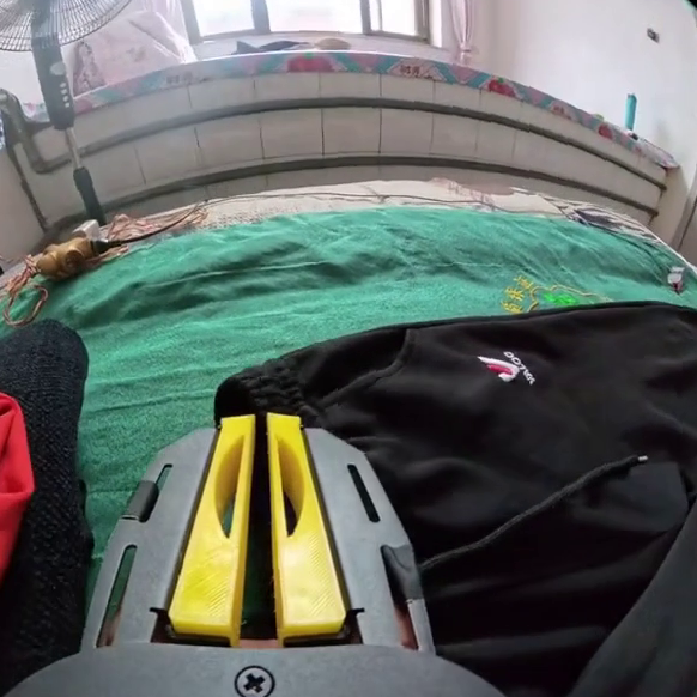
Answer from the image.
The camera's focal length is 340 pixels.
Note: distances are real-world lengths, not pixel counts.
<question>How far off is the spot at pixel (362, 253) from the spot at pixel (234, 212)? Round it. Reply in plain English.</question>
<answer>Around 12 inches, point to point.</answer>
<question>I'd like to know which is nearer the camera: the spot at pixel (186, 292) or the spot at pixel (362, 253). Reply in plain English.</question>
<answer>The spot at pixel (186, 292) is the nearer one.</answer>
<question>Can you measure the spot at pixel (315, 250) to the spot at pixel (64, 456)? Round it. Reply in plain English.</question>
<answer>Estimated: 16 inches.</answer>
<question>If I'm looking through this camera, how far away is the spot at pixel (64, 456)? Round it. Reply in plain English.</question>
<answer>Around 5 inches.</answer>
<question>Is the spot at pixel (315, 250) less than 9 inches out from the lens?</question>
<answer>no</answer>
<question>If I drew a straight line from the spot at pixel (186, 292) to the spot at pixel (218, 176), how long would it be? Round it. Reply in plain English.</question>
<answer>Straight line: 42 inches.</answer>
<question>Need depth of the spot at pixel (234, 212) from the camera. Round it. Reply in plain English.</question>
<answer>25 inches, roughly.</answer>
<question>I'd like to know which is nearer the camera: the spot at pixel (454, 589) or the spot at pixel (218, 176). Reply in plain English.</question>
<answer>The spot at pixel (454, 589) sits closer.</answer>
